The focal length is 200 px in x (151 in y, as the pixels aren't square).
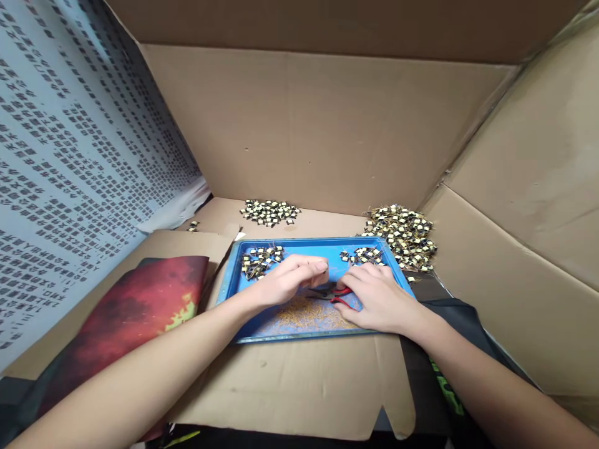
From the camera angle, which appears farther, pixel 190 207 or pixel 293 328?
pixel 190 207

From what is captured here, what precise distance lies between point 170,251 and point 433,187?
597 millimetres

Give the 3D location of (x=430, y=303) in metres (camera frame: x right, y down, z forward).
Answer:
(0.241, 0.193, 0.346)

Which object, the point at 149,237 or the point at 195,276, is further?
the point at 149,237

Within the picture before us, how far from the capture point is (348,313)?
0.303 m

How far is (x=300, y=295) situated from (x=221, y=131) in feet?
1.551

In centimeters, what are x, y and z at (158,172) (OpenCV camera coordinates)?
(-33.4, -16.4, 50.4)

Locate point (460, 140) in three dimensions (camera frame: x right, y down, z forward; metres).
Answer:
(0.291, -0.201, 0.338)

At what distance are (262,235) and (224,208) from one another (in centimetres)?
17.2

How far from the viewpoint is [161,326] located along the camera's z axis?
0.991 feet

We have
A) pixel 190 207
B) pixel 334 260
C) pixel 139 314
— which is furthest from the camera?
pixel 190 207

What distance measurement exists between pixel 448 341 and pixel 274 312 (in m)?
0.253

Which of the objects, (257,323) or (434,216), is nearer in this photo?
(257,323)

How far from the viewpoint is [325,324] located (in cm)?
32.1

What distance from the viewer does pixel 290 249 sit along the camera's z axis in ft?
1.472

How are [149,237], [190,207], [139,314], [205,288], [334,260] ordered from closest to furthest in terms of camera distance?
[139,314] → [205,288] → [334,260] → [149,237] → [190,207]

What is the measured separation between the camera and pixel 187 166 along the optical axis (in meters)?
0.594

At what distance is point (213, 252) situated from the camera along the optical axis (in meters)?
0.427

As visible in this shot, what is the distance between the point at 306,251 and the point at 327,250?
0.153 feet

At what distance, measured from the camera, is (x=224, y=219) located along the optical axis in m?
0.536

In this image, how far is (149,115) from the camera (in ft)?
1.499

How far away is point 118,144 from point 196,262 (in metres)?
0.330

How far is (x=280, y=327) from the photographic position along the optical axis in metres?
0.319
